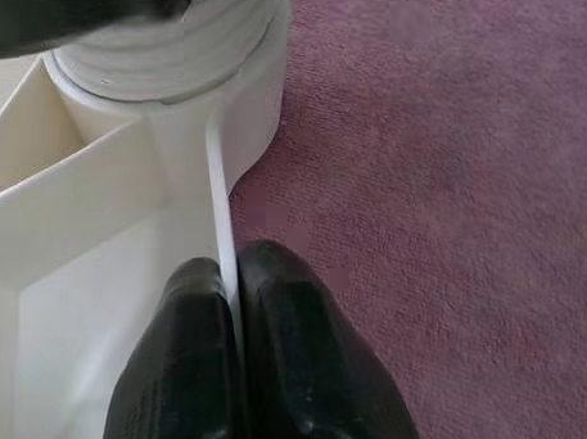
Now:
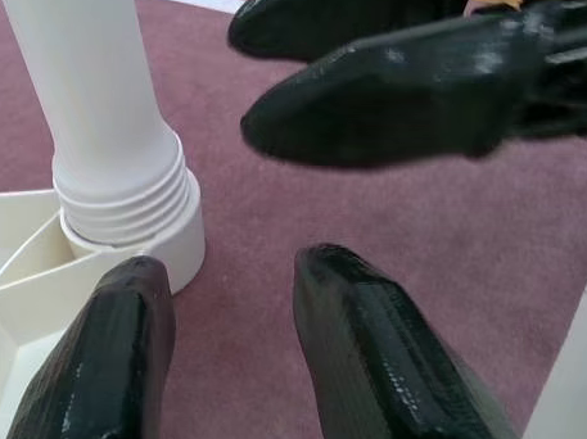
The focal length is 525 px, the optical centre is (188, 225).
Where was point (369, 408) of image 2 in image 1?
on the gripper
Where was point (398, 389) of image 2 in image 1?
on the gripper
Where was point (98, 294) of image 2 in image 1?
on the gripper
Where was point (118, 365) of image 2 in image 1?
on the gripper
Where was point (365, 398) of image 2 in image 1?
on the gripper
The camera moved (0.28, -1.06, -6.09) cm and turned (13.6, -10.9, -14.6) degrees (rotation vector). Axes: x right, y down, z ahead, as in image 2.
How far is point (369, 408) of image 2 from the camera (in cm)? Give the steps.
In image 1: it moves with the camera, so can't triangulate
Depth by eye ≈ 6.1 cm
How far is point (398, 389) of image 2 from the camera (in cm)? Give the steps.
In image 1: it moves with the camera, so can't triangulate
Depth by eye ≈ 5.9 cm
